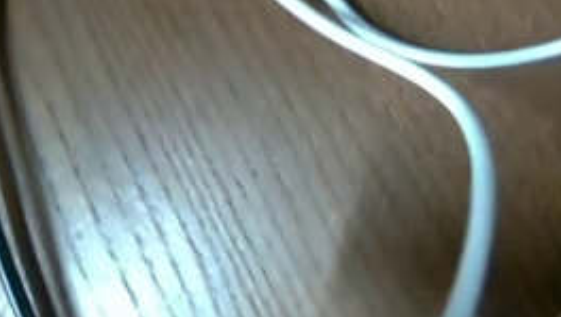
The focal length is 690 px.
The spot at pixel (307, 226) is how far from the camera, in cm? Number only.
14.8
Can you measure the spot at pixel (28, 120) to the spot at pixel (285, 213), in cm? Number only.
6.6
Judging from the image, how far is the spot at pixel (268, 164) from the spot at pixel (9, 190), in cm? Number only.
6.5
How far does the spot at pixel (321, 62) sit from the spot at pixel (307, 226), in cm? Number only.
3.5
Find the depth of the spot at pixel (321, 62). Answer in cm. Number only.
14.7
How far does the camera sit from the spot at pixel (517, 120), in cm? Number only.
14.0
